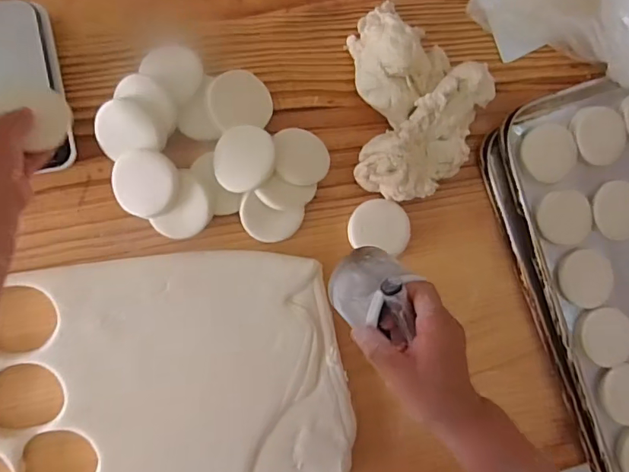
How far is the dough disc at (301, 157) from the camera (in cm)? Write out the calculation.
Opposite edges: (300, 128), (300, 186)
True size ≈ 6.4 cm
Size in the image = 186 - 128 = 58 px
Focal length ≈ 470 px
Distance from the camera = focal length × true size / size in the image = 470 × 6.4 / 58 = 51.9 cm
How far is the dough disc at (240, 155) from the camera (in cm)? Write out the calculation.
Opposite edges: (243, 125), (243, 193)
True size ≈ 7.3 cm
Size in the image = 193 - 125 = 68 px
Distance from the camera = focal length × true size / size in the image = 470 × 7.3 / 68 = 50.5 cm
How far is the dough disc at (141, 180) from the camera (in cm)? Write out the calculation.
Opposite edges: (144, 150), (144, 219)
True size ≈ 7.0 cm
Size in the image = 219 - 150 = 69 px
Distance from the camera = focal length × true size / size in the image = 470 × 7.0 / 69 = 47.7 cm
